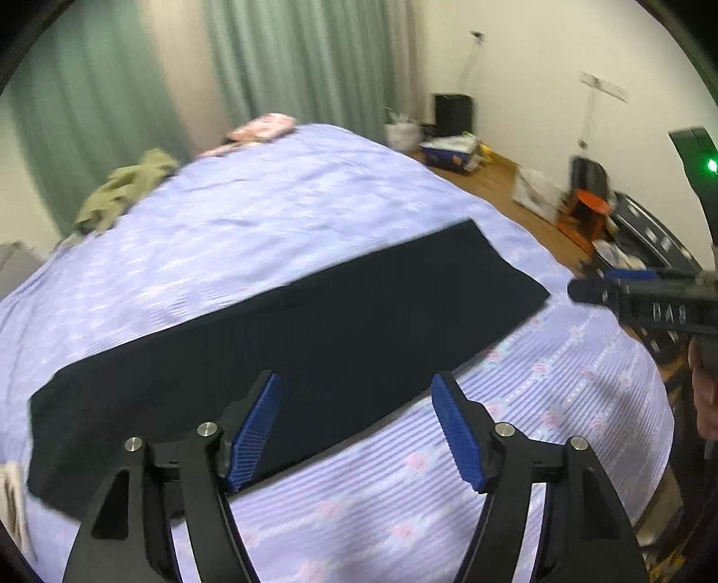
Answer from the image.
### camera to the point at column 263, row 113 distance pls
59.7 in.

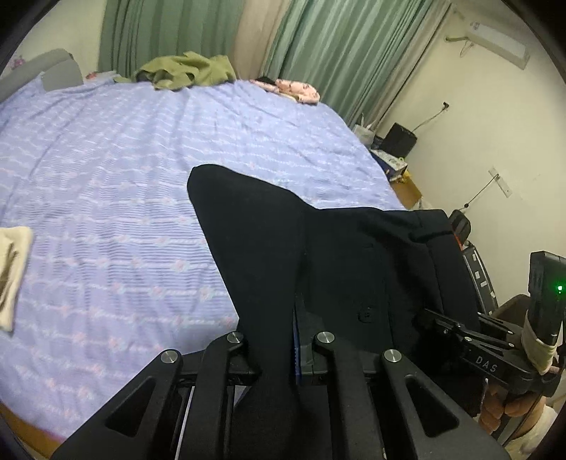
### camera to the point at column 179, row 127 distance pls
22.5 in.

